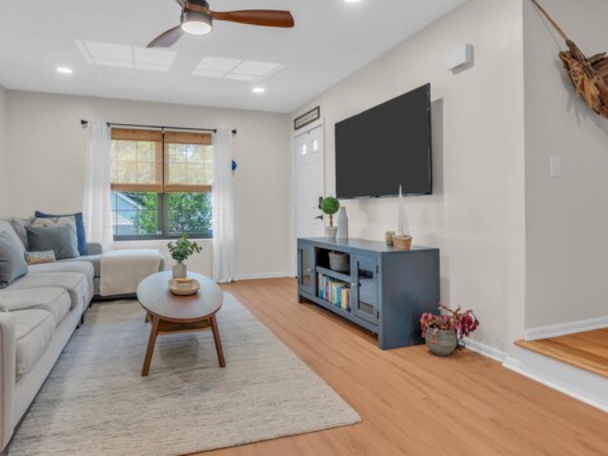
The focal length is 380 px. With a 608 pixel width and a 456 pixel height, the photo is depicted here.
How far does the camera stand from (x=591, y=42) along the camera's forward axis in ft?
9.18

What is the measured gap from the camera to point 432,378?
2431mm

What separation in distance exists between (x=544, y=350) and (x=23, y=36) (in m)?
4.55

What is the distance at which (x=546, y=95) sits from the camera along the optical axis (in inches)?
102

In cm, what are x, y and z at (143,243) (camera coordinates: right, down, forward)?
(-222, 21, 502)

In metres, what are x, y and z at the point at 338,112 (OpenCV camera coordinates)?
(0.39, -1.39, 4.58)

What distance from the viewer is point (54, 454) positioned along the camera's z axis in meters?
1.51

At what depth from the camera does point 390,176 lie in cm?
349

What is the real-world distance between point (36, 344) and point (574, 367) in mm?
2794

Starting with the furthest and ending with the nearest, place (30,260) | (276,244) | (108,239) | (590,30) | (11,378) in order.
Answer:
(276,244)
(108,239)
(30,260)
(590,30)
(11,378)

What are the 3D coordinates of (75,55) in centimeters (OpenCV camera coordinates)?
(-224, -169, 344)

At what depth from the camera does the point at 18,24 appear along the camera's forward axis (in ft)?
9.21

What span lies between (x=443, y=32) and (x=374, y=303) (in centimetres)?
218

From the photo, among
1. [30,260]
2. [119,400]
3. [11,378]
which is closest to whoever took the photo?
[11,378]

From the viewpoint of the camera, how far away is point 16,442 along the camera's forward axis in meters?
1.58

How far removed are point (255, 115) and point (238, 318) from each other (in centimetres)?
332

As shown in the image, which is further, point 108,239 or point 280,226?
point 280,226

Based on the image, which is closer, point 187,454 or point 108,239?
point 187,454

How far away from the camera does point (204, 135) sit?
5.35m

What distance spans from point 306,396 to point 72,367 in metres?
1.51

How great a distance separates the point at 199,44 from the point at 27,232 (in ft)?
8.78

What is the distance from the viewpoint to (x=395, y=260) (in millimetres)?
2904

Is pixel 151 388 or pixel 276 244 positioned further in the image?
pixel 276 244
